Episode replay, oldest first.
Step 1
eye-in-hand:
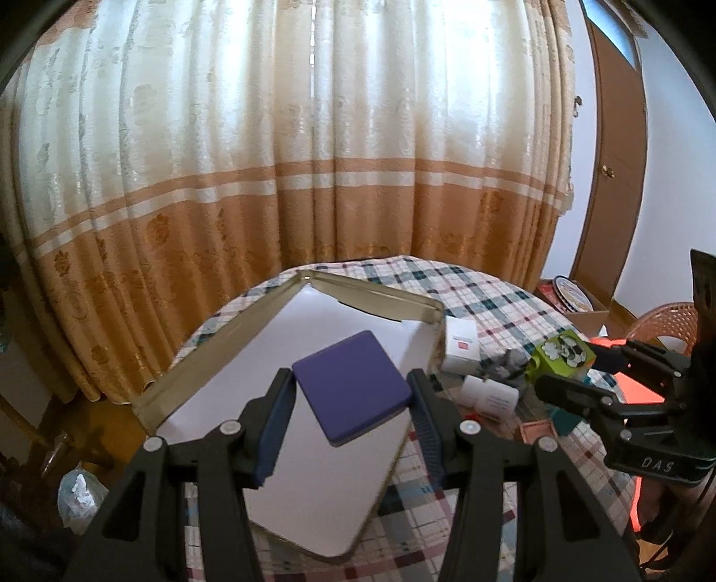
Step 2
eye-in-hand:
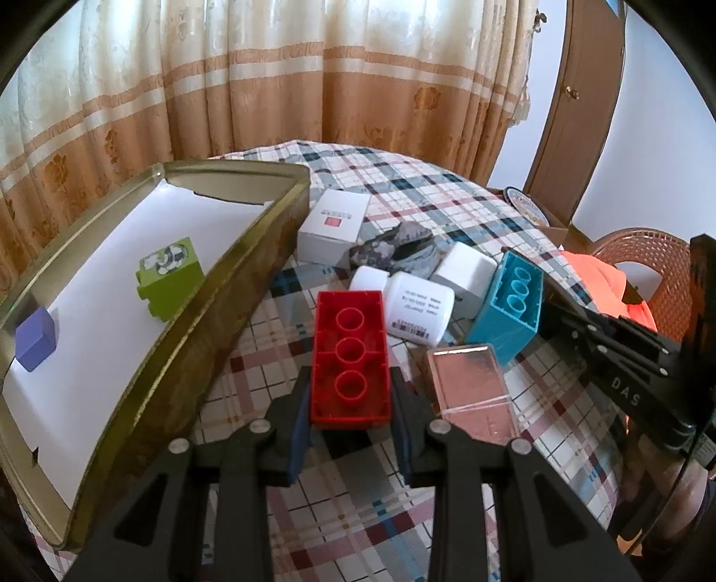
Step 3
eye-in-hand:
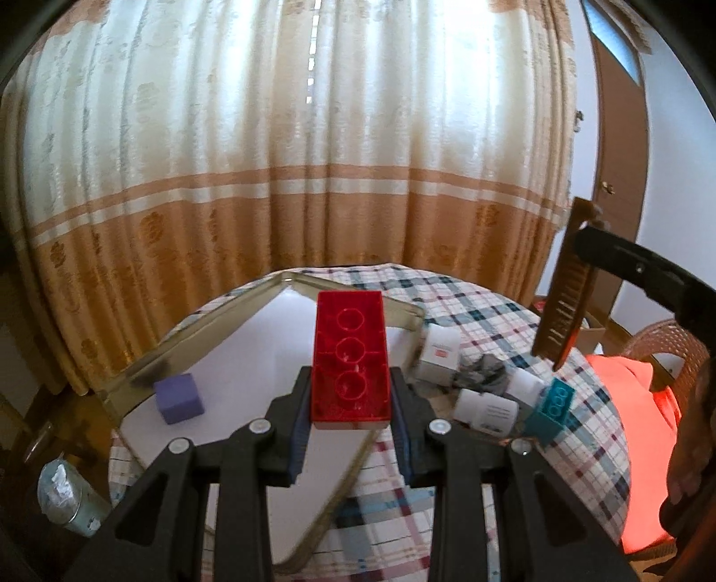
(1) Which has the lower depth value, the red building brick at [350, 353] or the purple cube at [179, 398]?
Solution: the red building brick
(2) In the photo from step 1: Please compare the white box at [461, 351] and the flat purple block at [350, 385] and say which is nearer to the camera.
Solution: the flat purple block
